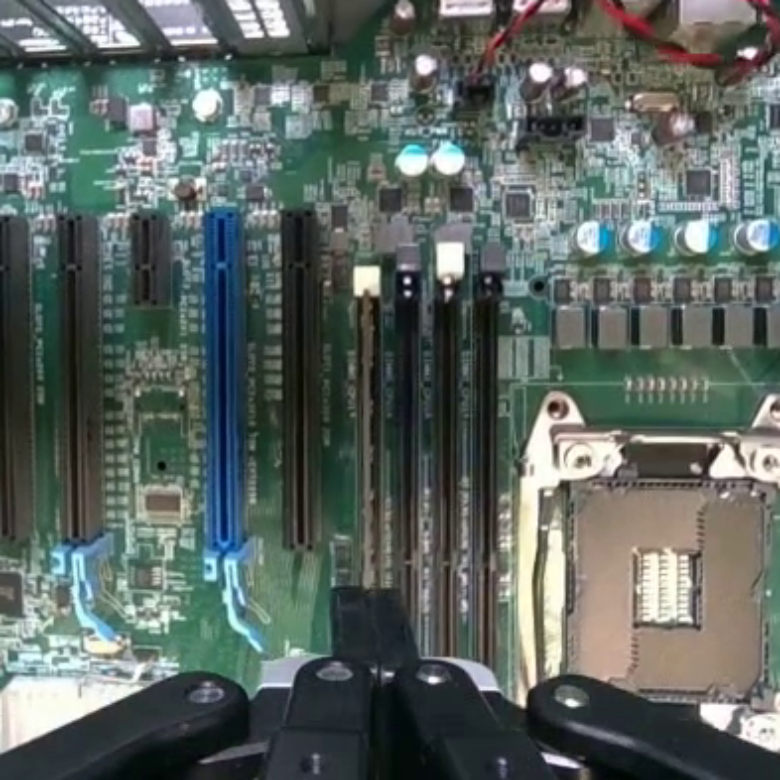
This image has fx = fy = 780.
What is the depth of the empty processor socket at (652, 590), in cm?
20.0
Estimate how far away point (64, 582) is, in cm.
22.2
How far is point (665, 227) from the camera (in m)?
0.203
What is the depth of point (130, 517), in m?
0.220
